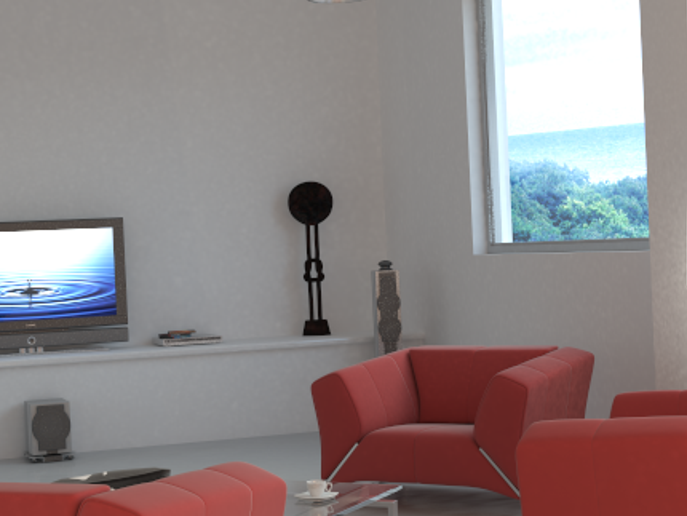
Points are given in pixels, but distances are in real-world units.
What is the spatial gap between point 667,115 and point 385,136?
4023 mm

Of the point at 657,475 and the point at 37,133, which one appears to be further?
the point at 37,133

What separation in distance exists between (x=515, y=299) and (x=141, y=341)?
9.31ft

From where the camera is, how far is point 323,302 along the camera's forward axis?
10642mm

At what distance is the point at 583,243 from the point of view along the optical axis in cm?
829

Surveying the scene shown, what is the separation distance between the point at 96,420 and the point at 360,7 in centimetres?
373

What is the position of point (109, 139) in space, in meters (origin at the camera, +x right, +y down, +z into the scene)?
(-1.68, -0.85, 10.08)

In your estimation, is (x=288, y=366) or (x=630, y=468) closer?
(x=630, y=468)

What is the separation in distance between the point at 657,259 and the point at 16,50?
497cm

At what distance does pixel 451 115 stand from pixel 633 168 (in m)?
2.07

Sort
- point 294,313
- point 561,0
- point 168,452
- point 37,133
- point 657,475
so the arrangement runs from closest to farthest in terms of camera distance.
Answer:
point 657,475, point 561,0, point 168,452, point 37,133, point 294,313

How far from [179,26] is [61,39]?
34.4 inches

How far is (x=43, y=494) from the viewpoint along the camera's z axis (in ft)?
11.1

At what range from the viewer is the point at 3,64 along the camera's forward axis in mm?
9821

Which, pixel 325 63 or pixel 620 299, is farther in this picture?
pixel 325 63

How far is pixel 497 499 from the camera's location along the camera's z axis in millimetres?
7120

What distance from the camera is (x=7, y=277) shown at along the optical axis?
31.4ft

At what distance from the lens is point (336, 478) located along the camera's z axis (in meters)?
6.99

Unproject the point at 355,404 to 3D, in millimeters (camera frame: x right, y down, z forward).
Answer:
(57, 720, 6943)

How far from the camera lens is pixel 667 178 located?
6.94 metres

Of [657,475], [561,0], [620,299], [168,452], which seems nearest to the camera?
[657,475]

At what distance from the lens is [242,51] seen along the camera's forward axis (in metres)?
10.4

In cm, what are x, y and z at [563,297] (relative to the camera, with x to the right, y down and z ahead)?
(128, 23, 834)
